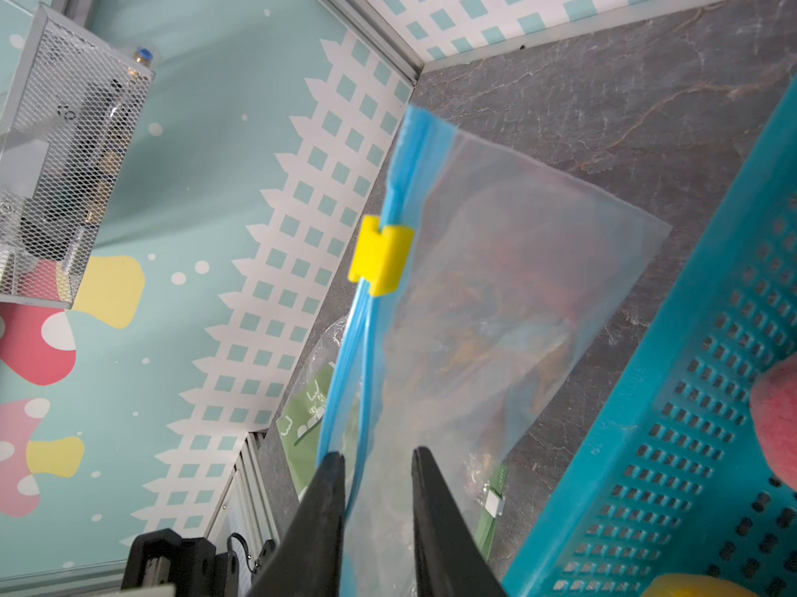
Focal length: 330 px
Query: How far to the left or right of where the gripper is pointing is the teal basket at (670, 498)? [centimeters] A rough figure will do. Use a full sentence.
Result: The off-center distance of the teal basket at (670, 498) from the gripper centerline is 15 centimeters to the right.
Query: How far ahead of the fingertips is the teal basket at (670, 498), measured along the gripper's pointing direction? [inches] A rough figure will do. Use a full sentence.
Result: Looking down the gripper's axis, the fingertips are behind the teal basket at (670, 498) by 2 inches.
